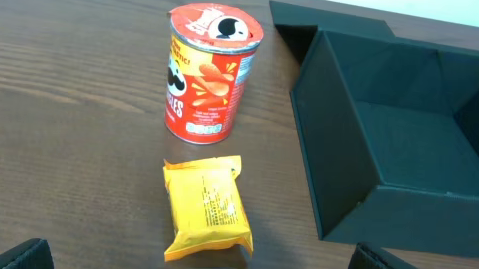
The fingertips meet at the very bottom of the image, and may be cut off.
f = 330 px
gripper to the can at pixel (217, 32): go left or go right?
Right
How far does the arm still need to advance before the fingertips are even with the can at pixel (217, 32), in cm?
Approximately 18.0 centimeters
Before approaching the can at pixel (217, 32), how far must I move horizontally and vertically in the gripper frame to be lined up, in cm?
Right by 1.4 centimeters / up by 4.0 centimeters
